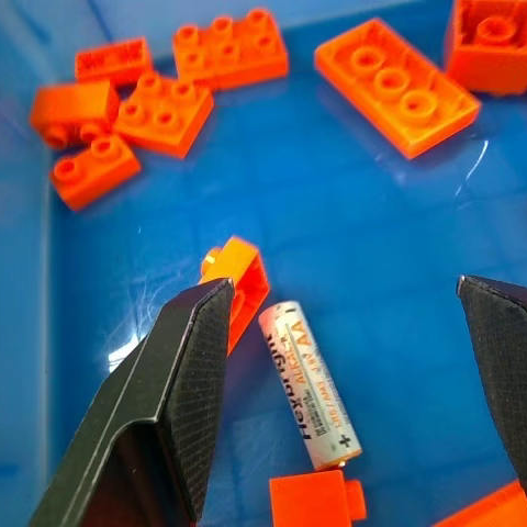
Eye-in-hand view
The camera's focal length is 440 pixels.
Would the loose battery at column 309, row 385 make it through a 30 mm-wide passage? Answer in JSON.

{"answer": true}

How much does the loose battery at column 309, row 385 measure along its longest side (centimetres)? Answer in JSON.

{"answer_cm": 5}

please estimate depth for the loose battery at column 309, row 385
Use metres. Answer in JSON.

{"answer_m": 0.12}

